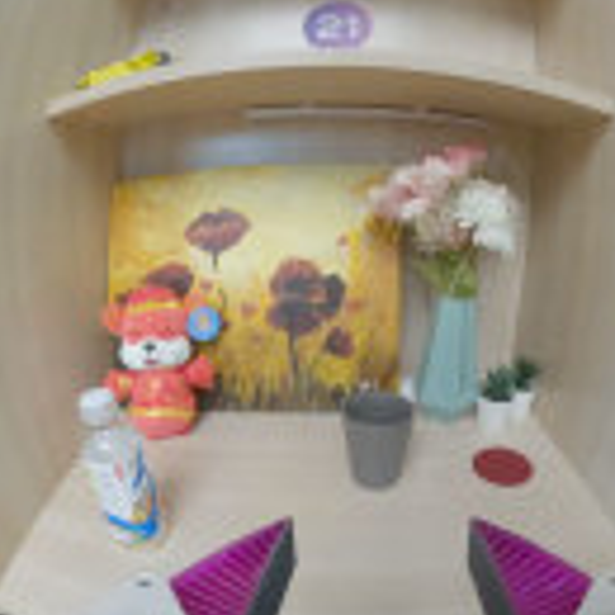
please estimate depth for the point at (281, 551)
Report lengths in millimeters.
Roughly 124 mm.
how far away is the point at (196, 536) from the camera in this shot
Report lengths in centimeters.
It's about 40 cm away.
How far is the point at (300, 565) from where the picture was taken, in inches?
Approximately 14 in.
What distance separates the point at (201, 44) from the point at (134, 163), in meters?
They're about 0.25 m apart.
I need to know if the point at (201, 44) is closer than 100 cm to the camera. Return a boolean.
true
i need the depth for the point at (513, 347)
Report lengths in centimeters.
Around 71 cm.
